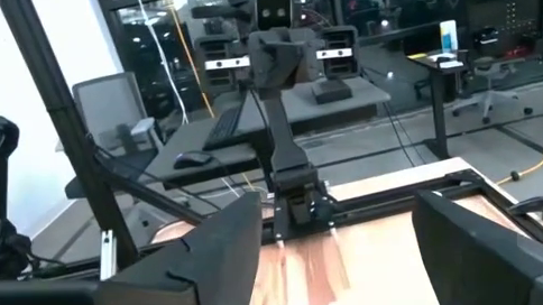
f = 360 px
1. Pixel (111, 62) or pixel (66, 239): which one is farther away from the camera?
Between pixel (66, 239) and pixel (111, 62), the one that lies farther from the camera is pixel (111, 62).
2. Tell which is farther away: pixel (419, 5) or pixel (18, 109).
Of pixel (419, 5) and pixel (18, 109), the one sitting further away is pixel (419, 5).
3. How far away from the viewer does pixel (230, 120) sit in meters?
The depth of pixel (230, 120) is 1.4 m.
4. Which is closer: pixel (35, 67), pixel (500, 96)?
In the depth comparison of pixel (35, 67) and pixel (500, 96), the closer one is pixel (35, 67).
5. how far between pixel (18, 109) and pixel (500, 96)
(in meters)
The Euclidean distance from pixel (18, 109) to pixel (500, 96) measures 4.1 m.
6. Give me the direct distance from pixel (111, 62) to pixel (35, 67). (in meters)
As the crow flies, pixel (111, 62) to pixel (35, 67) is 3.3 m.
